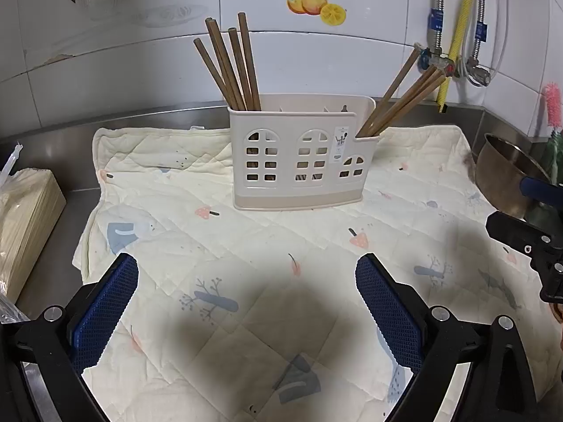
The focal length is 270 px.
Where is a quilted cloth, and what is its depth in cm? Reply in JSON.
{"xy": [247, 350], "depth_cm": 21.0}
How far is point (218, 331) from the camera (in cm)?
22.7
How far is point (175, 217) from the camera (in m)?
0.353
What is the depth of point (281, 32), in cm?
36.4
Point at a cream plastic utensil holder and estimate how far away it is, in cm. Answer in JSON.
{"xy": [296, 152], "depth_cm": 31.9}
